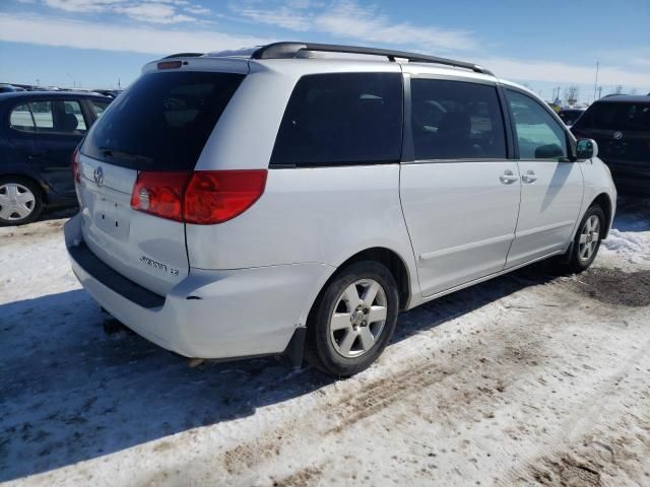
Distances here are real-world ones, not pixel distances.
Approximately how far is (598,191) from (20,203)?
21.3ft

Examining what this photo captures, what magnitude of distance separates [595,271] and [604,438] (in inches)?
123

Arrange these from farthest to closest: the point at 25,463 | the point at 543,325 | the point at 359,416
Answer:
1. the point at 543,325
2. the point at 359,416
3. the point at 25,463

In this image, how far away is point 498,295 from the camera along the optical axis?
15.1ft

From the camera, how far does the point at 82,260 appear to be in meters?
3.10

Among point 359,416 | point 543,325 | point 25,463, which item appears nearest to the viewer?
point 25,463

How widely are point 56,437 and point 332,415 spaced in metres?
1.39

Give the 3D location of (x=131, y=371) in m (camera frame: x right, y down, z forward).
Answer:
(-1.18, 0.78, 3.12)

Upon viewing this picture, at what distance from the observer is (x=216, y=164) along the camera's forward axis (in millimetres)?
2348

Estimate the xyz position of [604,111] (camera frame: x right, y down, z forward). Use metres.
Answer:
(4.45, -2.11, 8.18)

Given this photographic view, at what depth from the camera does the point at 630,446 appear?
8.59 ft

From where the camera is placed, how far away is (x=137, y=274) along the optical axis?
2.70 meters

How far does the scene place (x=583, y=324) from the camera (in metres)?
4.07

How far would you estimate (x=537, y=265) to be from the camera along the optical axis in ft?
17.8

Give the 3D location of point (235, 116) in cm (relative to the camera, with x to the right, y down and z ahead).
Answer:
(-42, -60, 243)

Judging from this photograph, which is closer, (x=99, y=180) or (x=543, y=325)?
(x=99, y=180)

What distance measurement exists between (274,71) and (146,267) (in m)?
1.18

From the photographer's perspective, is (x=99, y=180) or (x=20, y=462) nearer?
(x=20, y=462)

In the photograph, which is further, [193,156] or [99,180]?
[99,180]

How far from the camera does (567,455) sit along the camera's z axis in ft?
8.35

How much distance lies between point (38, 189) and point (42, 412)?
452 cm

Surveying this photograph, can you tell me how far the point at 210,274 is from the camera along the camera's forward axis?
93.1 inches

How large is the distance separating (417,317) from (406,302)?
73 centimetres
